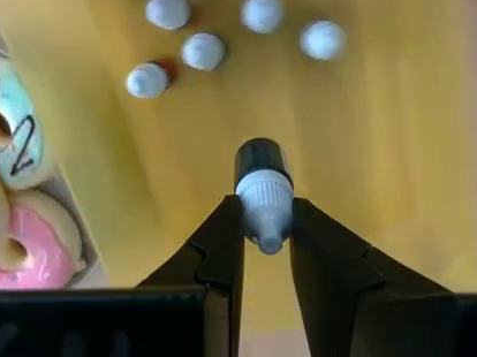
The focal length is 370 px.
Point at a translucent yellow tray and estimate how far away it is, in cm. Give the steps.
Location: (365, 113)
Endpoints: (39, 116), (469, 116)
Apparent span = 469 − 39 = 430 px
Actual span ≈ 24.5 cm
Distance = focal length × actual span ÷ apparent span = 370 × 24.5 ÷ 430 = 21.1 cm
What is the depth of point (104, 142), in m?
0.231
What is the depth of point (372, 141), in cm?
22.4
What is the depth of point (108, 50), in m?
0.223
